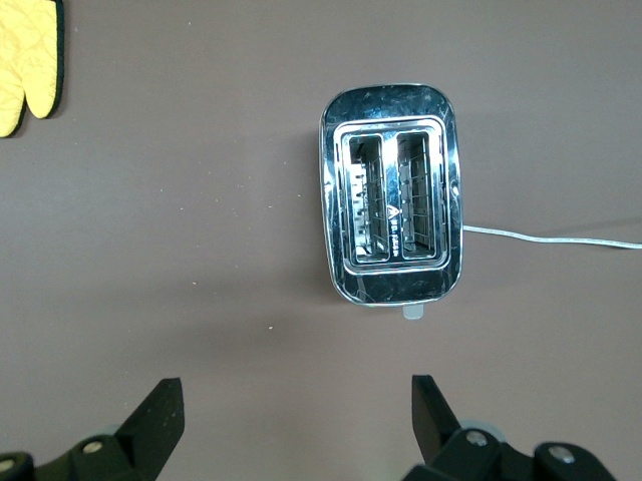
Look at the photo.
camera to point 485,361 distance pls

24.7 inches.

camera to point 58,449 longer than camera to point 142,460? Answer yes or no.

Yes

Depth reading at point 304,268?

Depth: 24.4 inches.

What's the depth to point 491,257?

I'd say 24.1 inches.

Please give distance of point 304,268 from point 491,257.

roughly 11.7 inches

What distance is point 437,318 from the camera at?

Depth: 24.5 inches.

